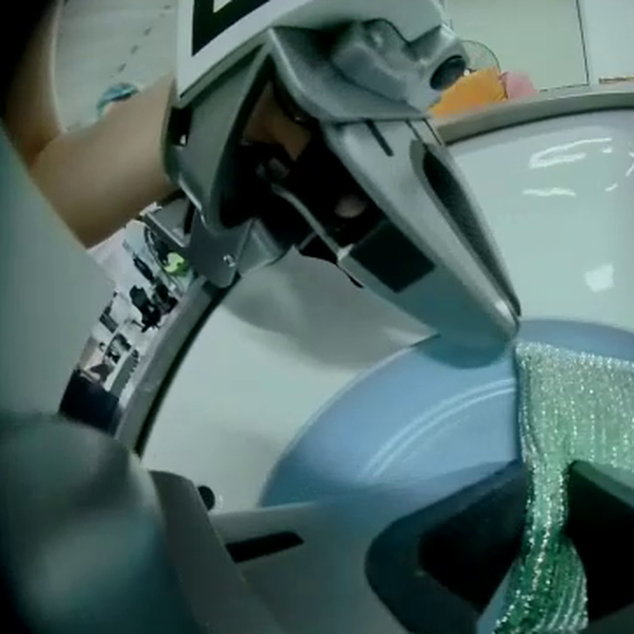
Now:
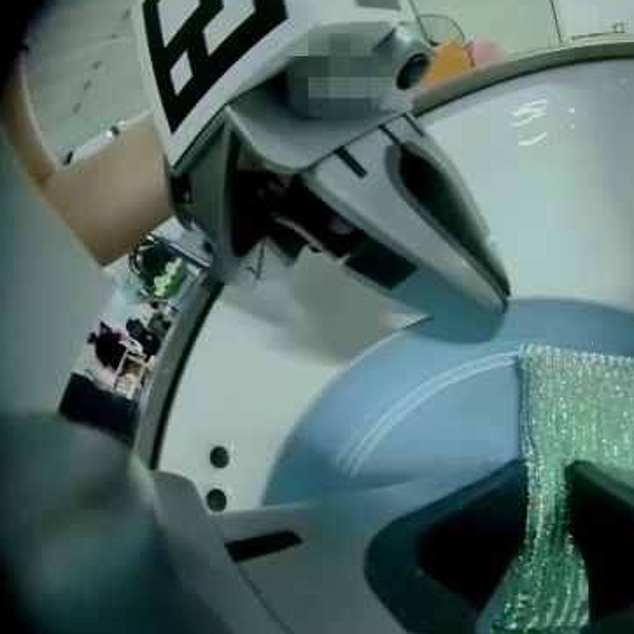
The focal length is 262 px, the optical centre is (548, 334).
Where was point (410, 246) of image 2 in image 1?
moved
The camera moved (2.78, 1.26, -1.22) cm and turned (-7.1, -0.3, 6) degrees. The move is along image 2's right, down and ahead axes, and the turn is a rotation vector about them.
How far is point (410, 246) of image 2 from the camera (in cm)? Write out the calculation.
In image 1: it moved, so can't triangulate
Depth by eye ≈ 10.0 cm
